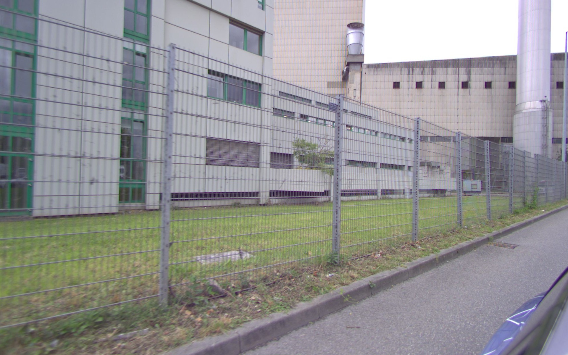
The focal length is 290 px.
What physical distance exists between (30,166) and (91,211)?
9.48 ft

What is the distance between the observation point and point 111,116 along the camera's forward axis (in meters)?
13.9

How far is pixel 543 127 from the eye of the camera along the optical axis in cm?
5641

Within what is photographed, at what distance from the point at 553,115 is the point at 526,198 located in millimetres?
62422

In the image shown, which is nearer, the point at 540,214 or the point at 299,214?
the point at 299,214

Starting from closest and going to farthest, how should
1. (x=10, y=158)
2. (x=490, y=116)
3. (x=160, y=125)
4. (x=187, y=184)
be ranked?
(x=10, y=158) < (x=160, y=125) < (x=187, y=184) < (x=490, y=116)

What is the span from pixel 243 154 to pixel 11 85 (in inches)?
482

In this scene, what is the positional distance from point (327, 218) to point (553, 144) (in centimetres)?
7056

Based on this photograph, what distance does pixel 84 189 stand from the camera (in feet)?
43.4

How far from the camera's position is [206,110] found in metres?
17.8

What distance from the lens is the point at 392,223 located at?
25.4ft

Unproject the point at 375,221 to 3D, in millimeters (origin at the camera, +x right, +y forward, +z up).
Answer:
(2581, 7947, -1227)

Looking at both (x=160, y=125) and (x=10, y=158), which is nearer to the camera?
(x=10, y=158)

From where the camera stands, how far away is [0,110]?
1277 centimetres

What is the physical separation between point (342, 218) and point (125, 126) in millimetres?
13111

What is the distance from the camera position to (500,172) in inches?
397

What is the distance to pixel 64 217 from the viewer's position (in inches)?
509

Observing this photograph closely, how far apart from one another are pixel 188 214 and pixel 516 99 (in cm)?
7815

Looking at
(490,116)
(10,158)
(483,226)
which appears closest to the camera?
(483,226)

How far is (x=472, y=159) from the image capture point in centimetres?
816

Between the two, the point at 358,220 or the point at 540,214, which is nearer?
the point at 358,220

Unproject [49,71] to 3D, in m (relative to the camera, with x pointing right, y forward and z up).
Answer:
(-1.76, 2.24, 0.75)

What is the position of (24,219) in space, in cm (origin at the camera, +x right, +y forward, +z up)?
(-1024, 1176, -173)
